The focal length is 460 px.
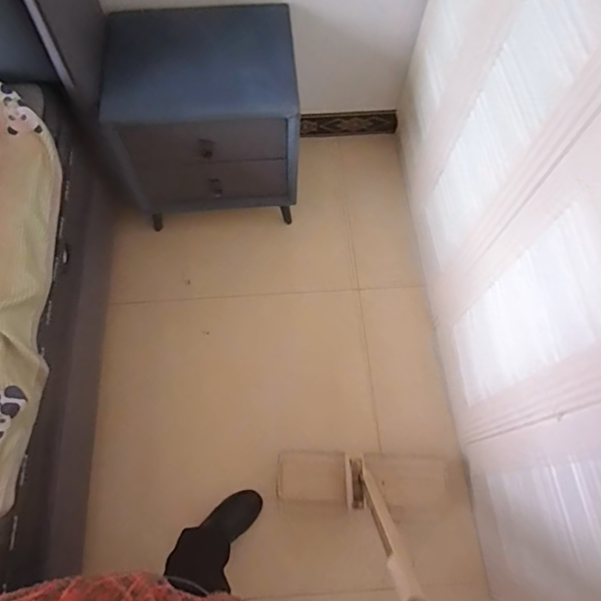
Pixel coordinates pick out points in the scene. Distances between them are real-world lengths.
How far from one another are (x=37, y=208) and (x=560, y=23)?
3.195ft

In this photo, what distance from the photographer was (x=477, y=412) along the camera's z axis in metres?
1.07

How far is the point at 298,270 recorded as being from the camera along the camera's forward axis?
1441 millimetres

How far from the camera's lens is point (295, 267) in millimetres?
1443

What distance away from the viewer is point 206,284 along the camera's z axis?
1430 millimetres

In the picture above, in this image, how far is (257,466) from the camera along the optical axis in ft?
4.26

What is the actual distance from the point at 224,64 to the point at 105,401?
0.95 m

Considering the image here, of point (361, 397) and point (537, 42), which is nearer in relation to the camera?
point (537, 42)

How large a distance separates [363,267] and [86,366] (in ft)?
2.74

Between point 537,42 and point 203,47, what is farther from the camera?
point 203,47

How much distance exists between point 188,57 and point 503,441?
1.14 metres

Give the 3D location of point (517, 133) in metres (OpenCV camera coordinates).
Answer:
(0.384, -0.296, 0.847)

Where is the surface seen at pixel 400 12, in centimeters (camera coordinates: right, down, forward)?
(27.1, -78.4, 129.6)

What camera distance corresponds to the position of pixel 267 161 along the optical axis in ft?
4.00

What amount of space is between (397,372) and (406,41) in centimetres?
94.9

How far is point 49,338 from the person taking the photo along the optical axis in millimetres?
987

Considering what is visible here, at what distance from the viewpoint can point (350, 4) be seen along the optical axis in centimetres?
126.3

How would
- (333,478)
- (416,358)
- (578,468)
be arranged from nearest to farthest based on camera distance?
(578,468) < (333,478) < (416,358)

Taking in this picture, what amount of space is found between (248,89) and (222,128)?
108mm

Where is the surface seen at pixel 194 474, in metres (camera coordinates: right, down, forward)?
(-0.298, 0.489, 1.284)

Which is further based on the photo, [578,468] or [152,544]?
[152,544]

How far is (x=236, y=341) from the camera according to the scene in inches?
54.87

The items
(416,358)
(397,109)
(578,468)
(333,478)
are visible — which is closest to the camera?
(578,468)
